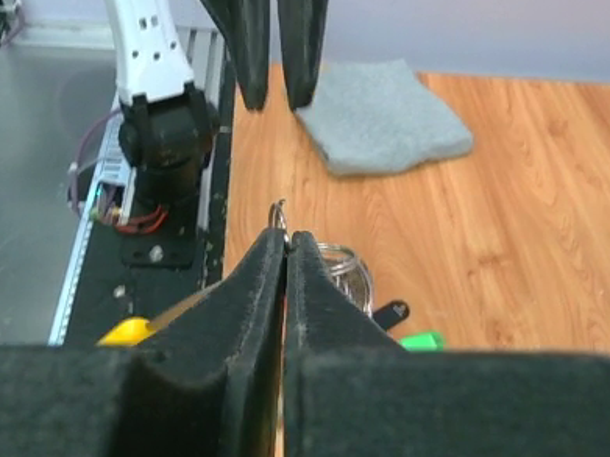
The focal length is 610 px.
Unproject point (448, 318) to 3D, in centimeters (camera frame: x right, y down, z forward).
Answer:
(14.1, 8.8, 60.7)

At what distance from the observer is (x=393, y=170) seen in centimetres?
71.3

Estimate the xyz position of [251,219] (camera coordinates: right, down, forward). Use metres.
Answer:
(-0.057, -0.011, 0.659)

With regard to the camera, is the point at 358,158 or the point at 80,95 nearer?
the point at 358,158

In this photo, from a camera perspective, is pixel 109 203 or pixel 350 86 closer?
pixel 109 203

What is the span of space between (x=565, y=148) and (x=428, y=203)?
8.94 inches

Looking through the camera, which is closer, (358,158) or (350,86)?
(358,158)

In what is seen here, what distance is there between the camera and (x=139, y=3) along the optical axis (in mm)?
497

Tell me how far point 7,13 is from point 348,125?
486 millimetres

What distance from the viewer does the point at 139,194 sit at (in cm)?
64.1

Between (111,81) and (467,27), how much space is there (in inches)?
19.98

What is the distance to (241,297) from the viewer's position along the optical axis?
0.10m

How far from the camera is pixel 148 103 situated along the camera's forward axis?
0.53 meters

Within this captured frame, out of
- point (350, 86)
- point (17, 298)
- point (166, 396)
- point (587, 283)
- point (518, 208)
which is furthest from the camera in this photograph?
point (350, 86)

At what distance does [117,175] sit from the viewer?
0.68 meters

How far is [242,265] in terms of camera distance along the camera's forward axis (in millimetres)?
118

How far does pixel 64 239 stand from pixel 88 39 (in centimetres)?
33.8

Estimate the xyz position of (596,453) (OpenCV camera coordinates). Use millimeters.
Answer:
(15, 11, 31)

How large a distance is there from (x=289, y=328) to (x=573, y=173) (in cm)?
74.9

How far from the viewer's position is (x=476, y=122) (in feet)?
2.61

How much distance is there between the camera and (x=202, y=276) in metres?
0.61

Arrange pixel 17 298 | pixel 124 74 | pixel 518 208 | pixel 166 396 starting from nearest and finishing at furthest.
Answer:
pixel 166 396 < pixel 124 74 < pixel 17 298 < pixel 518 208
